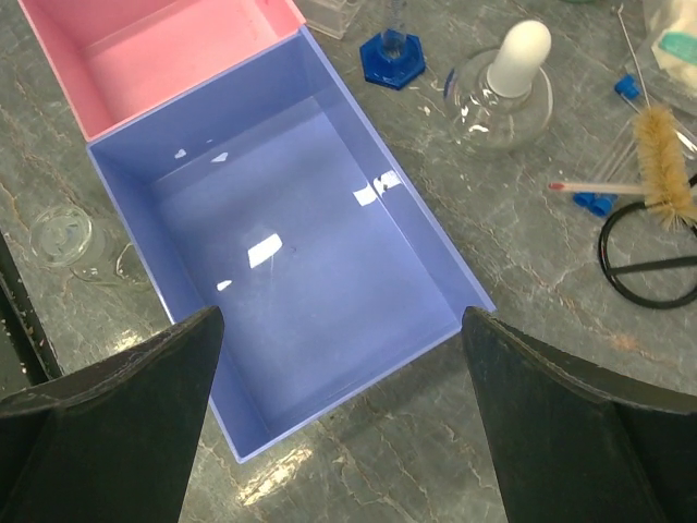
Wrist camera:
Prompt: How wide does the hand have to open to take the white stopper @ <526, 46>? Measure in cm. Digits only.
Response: 2.6

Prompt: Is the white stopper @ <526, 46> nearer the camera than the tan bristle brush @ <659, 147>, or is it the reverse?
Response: white stopper

